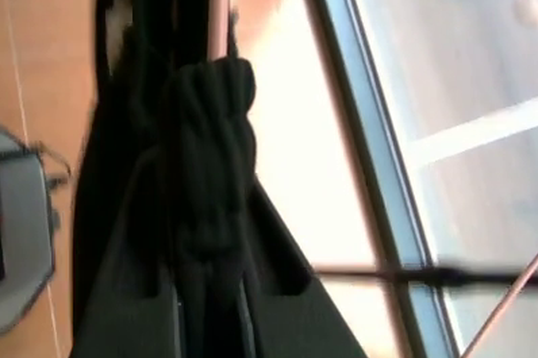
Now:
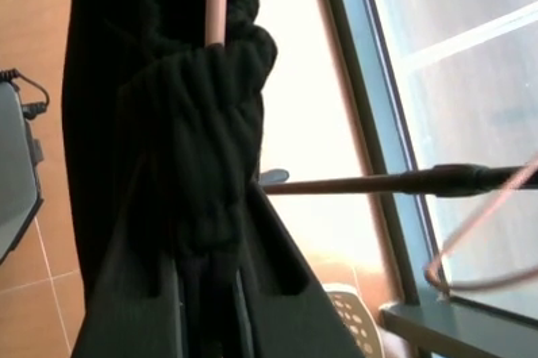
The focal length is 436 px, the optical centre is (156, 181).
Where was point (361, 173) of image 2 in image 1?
[374, 266]
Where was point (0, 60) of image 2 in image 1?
[29, 135]
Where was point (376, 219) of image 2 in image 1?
[390, 307]
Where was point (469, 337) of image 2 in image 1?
out of view
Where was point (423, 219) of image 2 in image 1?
[440, 310]
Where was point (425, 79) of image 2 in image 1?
[435, 169]
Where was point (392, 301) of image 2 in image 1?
out of view
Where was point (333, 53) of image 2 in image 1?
[344, 141]
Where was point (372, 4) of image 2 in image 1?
[381, 98]
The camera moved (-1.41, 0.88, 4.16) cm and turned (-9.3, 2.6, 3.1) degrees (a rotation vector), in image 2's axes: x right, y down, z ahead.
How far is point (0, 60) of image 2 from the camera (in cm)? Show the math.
In image 1: (29, 135)
Lens distortion: small
With the camera's turn undone = (29, 135) rotated by (9.3, -2.6, -3.1) degrees = (-1, 68)
Parallax in y = 68 − 60 = 8 px, too small to triangulate
Depth ≈ 114.4 cm
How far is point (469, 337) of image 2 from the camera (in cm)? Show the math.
In image 1: out of view, so can't triangulate
Depth ≈ 104.3 cm
